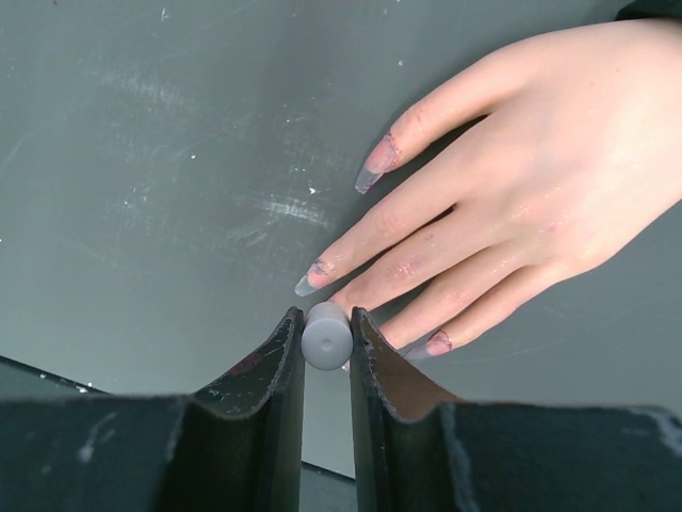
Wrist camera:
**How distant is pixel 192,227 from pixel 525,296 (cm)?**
approximately 14.6 centimeters

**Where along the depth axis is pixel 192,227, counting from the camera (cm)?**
approximately 19.2 centimeters

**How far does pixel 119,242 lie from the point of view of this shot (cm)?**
approximately 19.7 centimeters

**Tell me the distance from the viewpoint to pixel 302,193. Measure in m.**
approximately 0.185 meters

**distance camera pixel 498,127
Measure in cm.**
approximately 14.3 centimeters

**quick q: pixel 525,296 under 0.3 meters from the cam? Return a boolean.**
true

